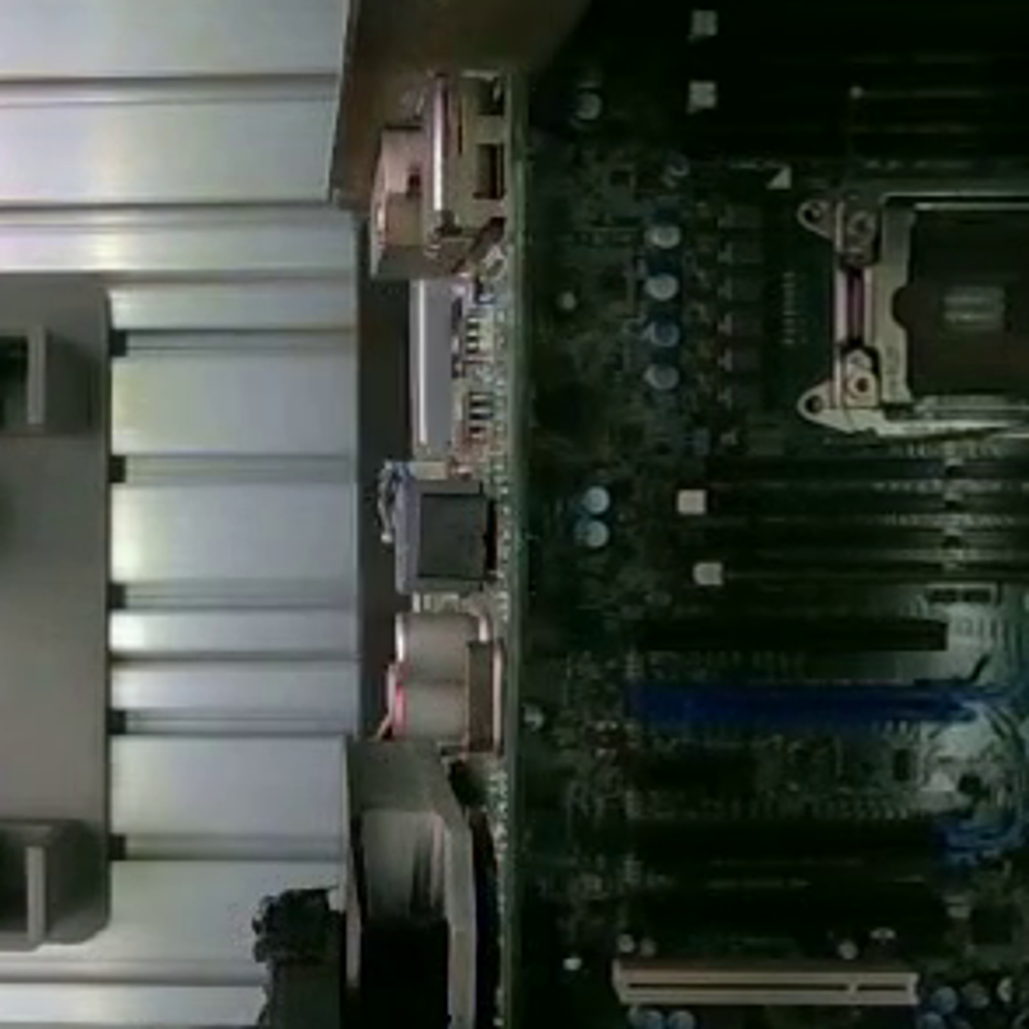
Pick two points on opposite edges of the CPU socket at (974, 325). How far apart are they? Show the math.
True size ≈ 7.3 cm
Edges: (974, 180), (974, 432)
Apparent size = 432 − 180 = 252 px
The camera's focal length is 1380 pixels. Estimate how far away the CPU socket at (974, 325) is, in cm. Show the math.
Depth = focal length × true size / apparent size = 1380 × 7.3 / 252 = 40.0 cm
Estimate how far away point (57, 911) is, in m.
0.404
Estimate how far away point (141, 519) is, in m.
0.433
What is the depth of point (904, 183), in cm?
39.9
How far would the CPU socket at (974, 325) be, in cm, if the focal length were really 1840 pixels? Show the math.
Depth = focal length × true size / apparent size = 1840 × 7.3 / 252 = 53.3 cm
